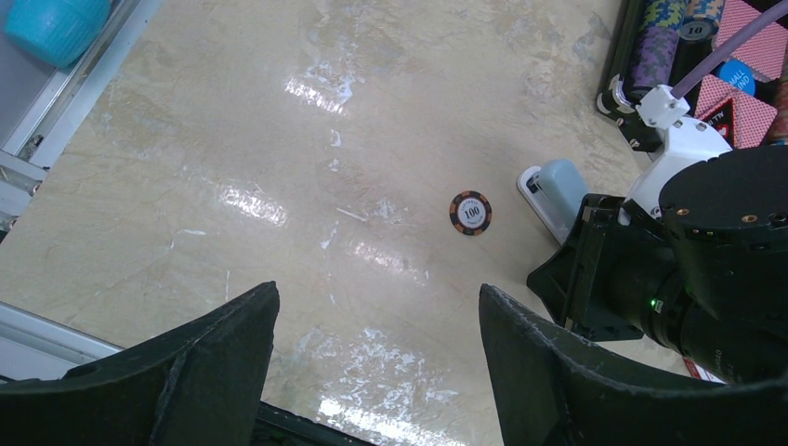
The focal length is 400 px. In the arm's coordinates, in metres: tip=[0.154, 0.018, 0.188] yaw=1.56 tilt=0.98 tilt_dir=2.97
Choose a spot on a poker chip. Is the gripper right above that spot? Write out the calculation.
Poker chip: pixel (468, 209)
Going straight down, the gripper lands at: (334, 280)
Error right in the picture ≈ 0.116 m
Error up in the picture ≈ 0.063 m
Picture right, in the arm's axes = (cos(yaw), sin(yaw)) = (cos(1.56), sin(1.56)) = (0.011, 1.000)
Picture up, in the arm's axes = (-sin(yaw), cos(yaw)) = (-1.000, 0.011)
Move = error right × picture right + error up × picture up = 0.116 × (0.011, 1.000) + 0.063 × (-1.000, 0.011) = (-0.062, 0.117) m
Goal = tip + move = (0.154, 0.018) + (-0.062, 0.117) = (0.092, 0.135) m
Length of the move = √((-0.062)² + 0.117²) = 0.132 m
Lined up (within 0.02 m)? 0.132 ≥ 0.02, so no
